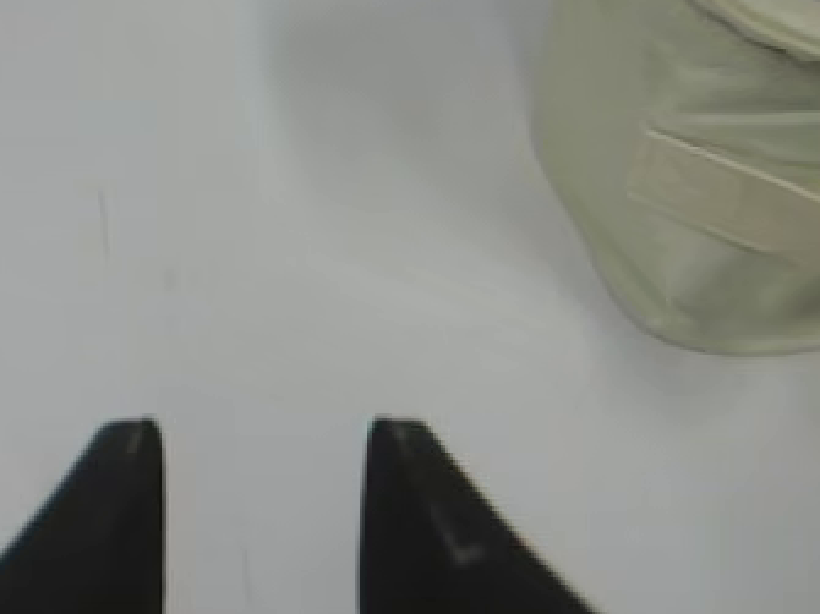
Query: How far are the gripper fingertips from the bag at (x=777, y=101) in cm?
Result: 24.7
